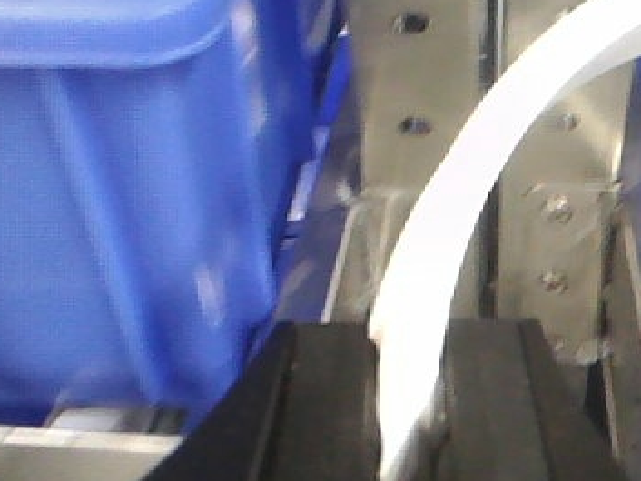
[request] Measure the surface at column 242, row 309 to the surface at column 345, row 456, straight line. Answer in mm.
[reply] 255 mm
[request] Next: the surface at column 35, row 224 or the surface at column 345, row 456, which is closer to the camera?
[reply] the surface at column 345, row 456
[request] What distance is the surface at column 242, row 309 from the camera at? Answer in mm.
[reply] 343 mm
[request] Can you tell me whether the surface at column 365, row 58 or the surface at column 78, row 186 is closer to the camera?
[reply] the surface at column 78, row 186
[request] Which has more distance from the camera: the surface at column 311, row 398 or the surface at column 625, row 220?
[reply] the surface at column 625, row 220
